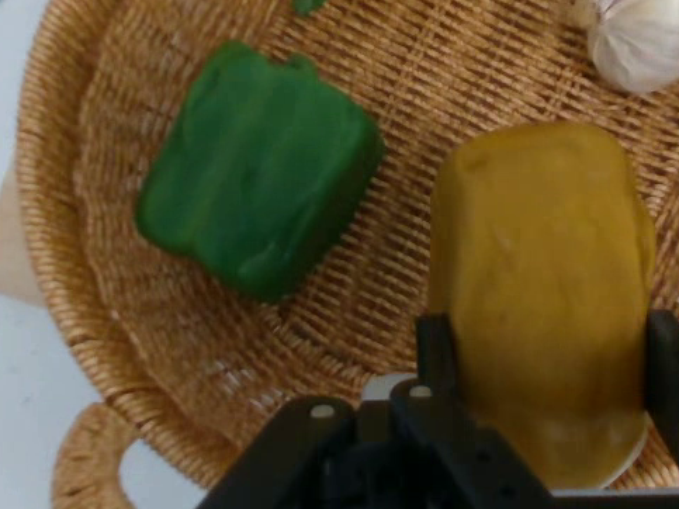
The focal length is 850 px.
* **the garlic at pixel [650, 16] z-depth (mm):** 295
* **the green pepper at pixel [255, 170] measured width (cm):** 7.1
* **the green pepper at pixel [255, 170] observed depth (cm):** 27.7
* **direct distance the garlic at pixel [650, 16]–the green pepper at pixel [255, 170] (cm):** 14.5
